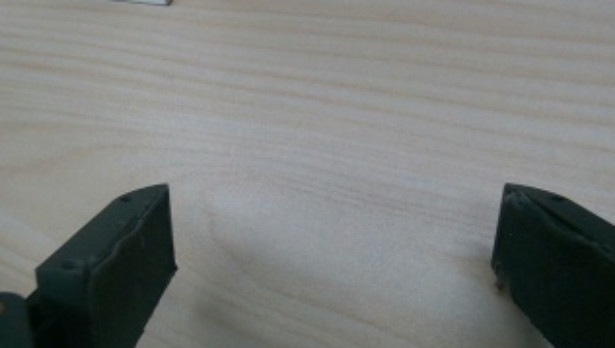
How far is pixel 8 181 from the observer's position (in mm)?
135

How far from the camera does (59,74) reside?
16.2cm

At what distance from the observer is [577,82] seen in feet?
0.427

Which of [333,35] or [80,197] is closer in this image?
[80,197]

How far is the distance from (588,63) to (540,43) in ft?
0.051

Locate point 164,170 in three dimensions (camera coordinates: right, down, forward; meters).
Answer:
(-0.045, -0.001, 0.130)

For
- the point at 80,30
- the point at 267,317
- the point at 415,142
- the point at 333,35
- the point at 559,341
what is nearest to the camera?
the point at 559,341

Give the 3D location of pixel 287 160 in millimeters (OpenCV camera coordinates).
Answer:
(-6, -4, 127)

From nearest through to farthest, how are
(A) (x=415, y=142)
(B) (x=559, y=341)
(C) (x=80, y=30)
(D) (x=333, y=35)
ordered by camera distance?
(B) (x=559, y=341)
(A) (x=415, y=142)
(D) (x=333, y=35)
(C) (x=80, y=30)

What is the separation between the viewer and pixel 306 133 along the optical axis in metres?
0.132

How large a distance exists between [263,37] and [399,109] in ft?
0.199

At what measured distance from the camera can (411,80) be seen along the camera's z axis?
138mm

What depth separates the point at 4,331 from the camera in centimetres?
5.2

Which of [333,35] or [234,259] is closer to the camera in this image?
[234,259]

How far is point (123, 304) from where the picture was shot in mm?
68

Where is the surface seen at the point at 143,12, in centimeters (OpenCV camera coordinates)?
(-7.0, -6.8, 17.7)

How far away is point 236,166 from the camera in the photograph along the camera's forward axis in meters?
0.128

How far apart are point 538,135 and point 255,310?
0.092 meters

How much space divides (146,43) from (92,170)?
0.059m

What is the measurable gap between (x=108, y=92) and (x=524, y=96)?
0.141m

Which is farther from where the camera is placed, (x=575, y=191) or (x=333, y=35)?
(x=333, y=35)

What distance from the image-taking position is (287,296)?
0.105 metres
